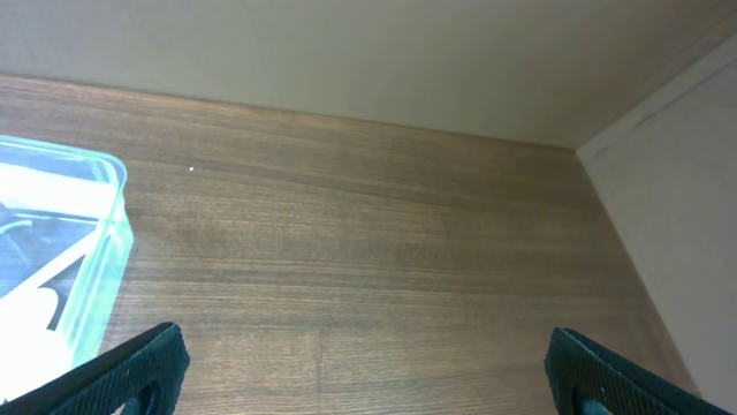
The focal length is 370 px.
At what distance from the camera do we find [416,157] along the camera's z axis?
0.527 m

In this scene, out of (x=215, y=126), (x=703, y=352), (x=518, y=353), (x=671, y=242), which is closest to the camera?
(x=518, y=353)

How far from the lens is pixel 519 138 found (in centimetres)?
61.7

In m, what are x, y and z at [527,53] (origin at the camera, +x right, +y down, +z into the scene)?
(0.203, -0.190, 0.462)

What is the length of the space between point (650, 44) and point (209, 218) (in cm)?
57.6

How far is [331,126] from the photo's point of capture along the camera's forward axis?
0.505 meters

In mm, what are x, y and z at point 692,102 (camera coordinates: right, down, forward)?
(447, -142, 504)

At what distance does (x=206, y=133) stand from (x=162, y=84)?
7.7 cm

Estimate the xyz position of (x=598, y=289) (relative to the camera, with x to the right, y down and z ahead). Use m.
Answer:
(0.320, 0.115, 0.508)

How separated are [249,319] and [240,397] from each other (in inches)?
2.55

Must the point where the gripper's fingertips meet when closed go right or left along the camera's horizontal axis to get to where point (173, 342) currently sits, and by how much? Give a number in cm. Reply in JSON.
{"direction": "left", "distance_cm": 4.6}

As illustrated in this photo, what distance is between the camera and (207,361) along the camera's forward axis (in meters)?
0.318

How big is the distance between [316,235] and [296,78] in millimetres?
193

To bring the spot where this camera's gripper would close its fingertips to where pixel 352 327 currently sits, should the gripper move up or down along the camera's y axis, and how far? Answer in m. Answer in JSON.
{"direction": "down", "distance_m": 0.087}

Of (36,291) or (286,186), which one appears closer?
(36,291)

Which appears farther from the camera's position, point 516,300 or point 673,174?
point 673,174

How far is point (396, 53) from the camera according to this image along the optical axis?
1.436ft

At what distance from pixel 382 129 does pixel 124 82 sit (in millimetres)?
323

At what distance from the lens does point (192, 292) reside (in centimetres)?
34.3

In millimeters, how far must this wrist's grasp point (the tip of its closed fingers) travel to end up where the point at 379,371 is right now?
293

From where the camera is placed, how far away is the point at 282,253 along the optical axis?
391mm

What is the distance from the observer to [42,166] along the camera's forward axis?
0.282 m

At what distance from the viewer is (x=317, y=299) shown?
14.85 inches

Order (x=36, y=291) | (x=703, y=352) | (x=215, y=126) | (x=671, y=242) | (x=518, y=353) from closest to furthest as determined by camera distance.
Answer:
(x=36, y=291), (x=518, y=353), (x=215, y=126), (x=703, y=352), (x=671, y=242)

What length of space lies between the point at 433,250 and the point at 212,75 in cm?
33.3

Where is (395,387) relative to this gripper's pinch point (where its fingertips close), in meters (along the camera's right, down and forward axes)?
(0.030, 0.139, 0.262)
